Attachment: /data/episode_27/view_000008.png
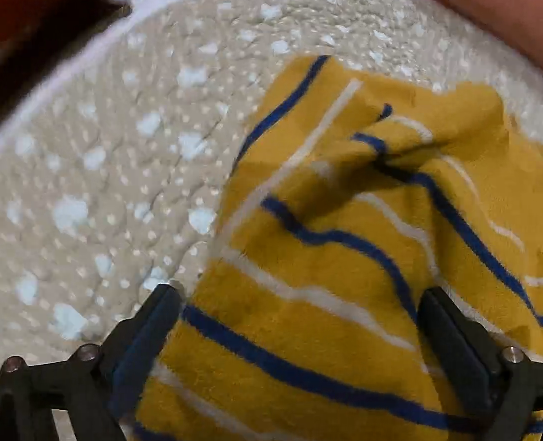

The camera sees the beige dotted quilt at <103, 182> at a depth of 11.8 centimeters.
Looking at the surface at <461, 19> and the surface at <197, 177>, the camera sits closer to the surface at <197, 177>.
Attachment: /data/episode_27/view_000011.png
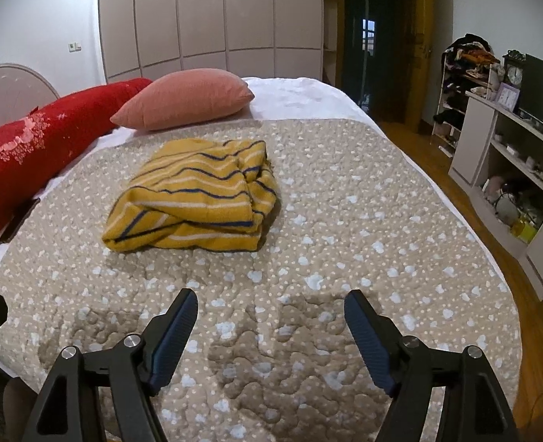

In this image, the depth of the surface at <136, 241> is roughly 24.4 centimeters.
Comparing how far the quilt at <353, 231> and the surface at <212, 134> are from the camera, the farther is the surface at <212, 134>.
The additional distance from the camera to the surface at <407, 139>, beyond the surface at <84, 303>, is 177.2 centimeters.
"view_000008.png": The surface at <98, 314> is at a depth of 9.6 centimeters.
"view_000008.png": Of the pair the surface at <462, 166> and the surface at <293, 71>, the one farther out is the surface at <293, 71>.
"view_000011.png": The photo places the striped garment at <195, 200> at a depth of 23.2 centimeters.
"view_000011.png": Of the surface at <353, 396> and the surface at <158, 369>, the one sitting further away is the surface at <353, 396>.
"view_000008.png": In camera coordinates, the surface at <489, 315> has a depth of 9.1 centimeters.
